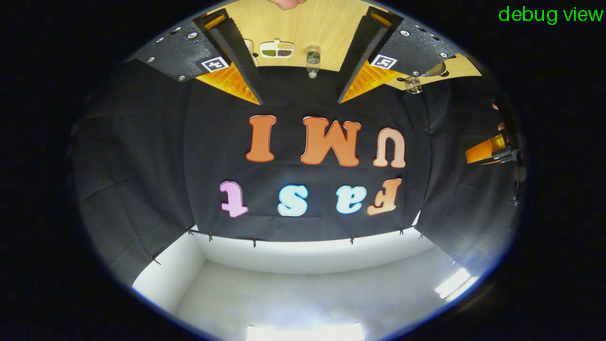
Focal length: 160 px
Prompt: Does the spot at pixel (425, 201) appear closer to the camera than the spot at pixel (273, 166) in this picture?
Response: No

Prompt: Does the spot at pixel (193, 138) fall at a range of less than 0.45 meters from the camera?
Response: No

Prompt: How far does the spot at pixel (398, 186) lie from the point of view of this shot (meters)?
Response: About 0.881 meters.

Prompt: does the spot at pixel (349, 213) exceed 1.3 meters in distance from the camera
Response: No

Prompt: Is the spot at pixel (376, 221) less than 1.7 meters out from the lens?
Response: Yes

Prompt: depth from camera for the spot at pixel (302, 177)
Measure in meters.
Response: It's 0.781 meters away.

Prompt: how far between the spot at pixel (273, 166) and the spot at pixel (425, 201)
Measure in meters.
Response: About 1.154 meters.

